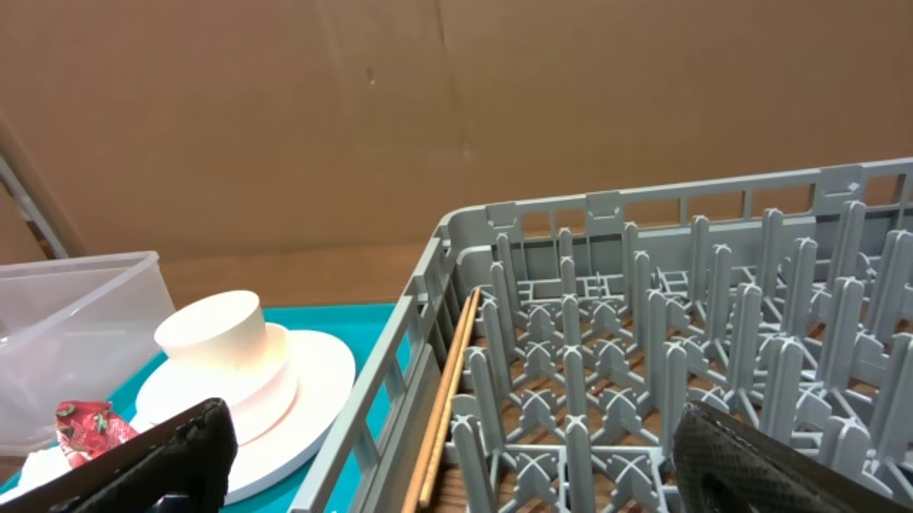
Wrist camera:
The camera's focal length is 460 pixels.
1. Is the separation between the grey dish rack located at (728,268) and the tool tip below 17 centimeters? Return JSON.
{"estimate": false}
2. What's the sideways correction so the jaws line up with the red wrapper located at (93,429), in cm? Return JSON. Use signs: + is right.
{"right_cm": -26.4}
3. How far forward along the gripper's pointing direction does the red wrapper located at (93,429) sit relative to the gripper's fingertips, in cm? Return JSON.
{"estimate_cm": 17.8}
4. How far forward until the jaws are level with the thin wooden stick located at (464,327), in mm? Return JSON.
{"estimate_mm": 274}
